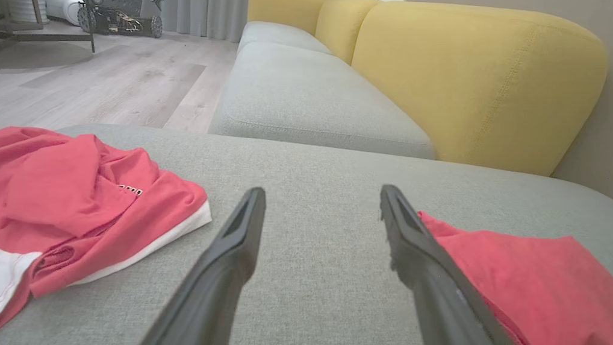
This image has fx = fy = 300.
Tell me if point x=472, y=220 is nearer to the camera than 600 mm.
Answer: Yes
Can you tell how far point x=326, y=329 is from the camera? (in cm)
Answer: Depth: 21.6 cm.
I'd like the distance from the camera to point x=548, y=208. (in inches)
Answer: The camera is 16.9 in from point x=548, y=208.
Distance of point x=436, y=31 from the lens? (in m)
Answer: That's 0.866 m.
